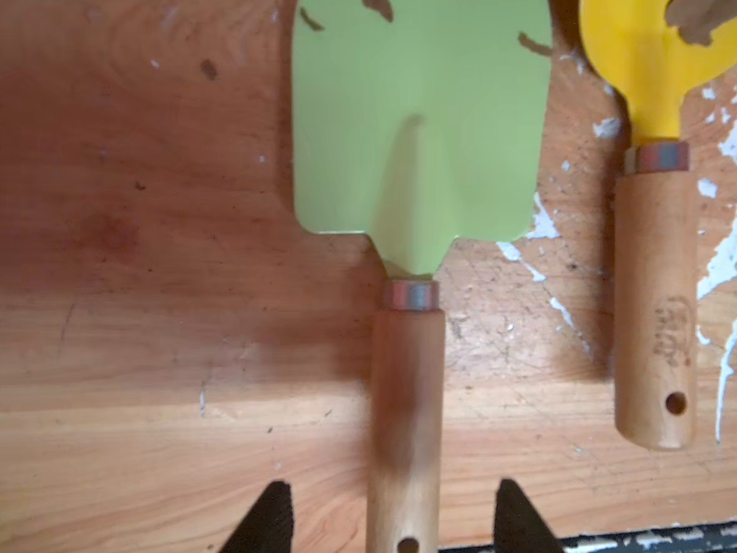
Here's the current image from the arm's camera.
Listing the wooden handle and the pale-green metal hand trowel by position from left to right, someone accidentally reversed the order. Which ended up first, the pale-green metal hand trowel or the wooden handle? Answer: the wooden handle
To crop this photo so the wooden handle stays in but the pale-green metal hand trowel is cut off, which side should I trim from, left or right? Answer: left
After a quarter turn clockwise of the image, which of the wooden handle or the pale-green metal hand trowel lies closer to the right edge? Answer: the pale-green metal hand trowel
